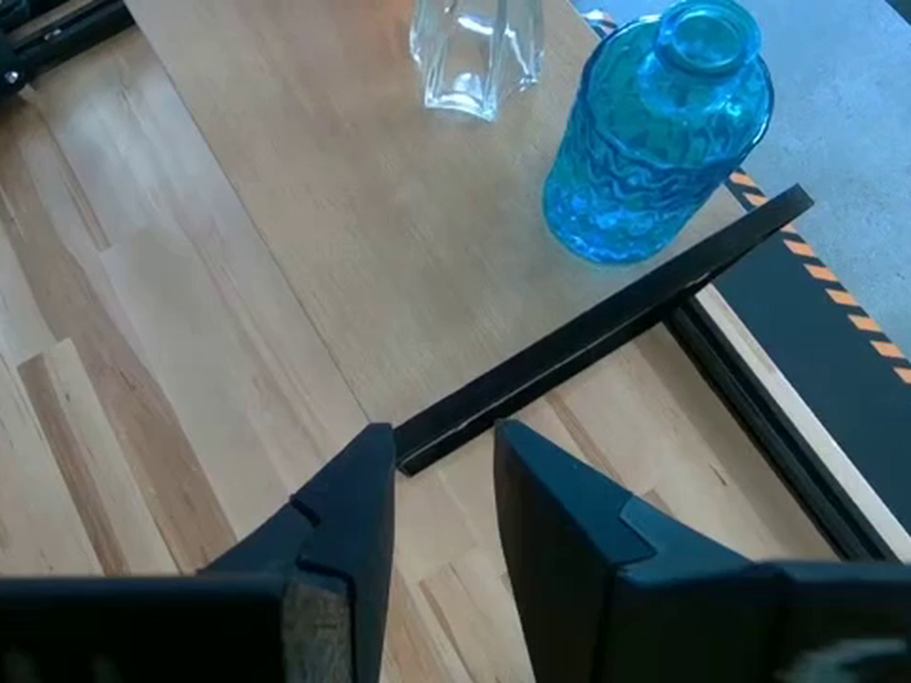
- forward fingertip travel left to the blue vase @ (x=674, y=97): 10.9 centimetres
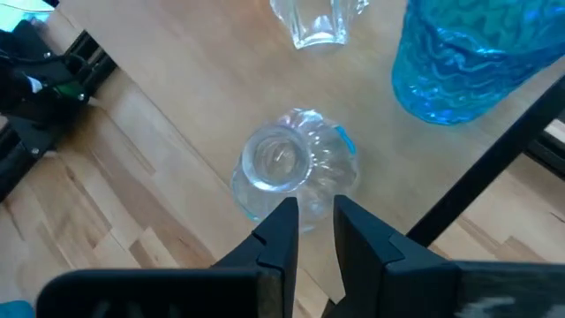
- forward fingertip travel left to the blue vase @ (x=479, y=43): 1.1 centimetres
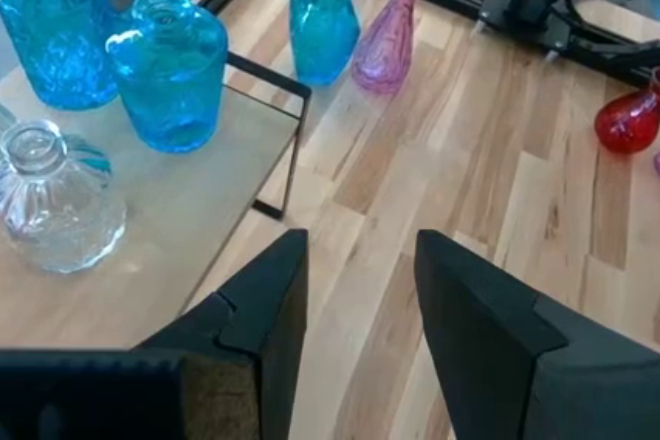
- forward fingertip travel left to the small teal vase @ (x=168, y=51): 18.4 centimetres
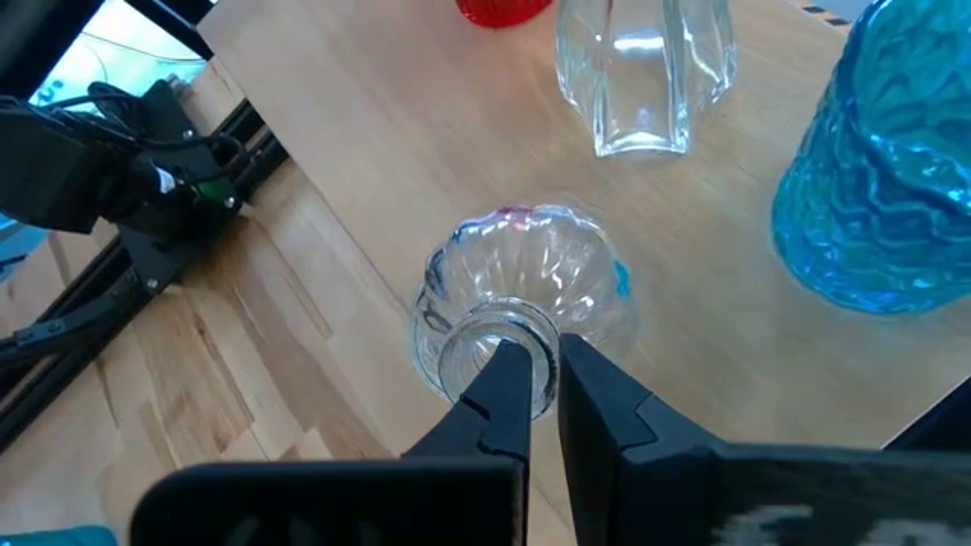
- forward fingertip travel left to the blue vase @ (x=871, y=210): 1.0 centimetres
